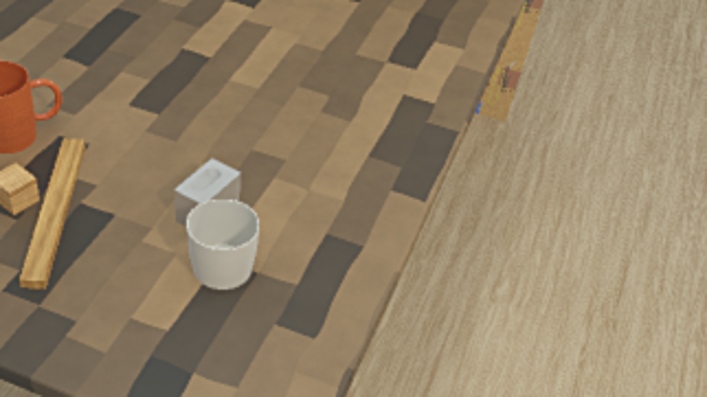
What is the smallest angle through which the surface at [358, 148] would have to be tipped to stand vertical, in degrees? 90 deg
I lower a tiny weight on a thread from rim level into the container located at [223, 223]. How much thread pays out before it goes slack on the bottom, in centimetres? 7.5 cm
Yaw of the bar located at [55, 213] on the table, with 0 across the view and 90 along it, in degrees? 88 deg
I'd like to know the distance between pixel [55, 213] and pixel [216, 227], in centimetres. 21.7 cm
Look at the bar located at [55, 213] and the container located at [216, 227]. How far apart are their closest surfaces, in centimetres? 17.5 cm
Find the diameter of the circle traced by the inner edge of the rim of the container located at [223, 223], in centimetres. 8.7 cm
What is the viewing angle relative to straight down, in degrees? 48 deg
